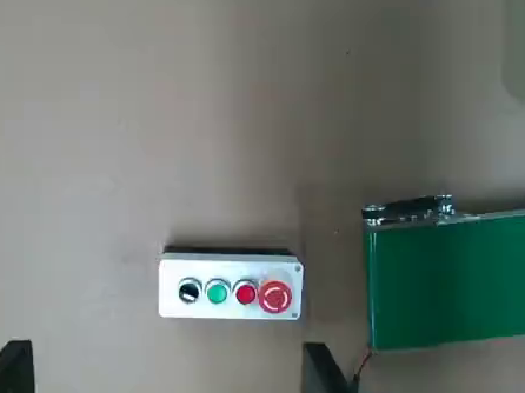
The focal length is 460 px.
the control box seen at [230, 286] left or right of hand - Right
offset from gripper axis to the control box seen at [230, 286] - Right by 0.043 m and down by 0.097 m
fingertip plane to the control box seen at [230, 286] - 0.373 m
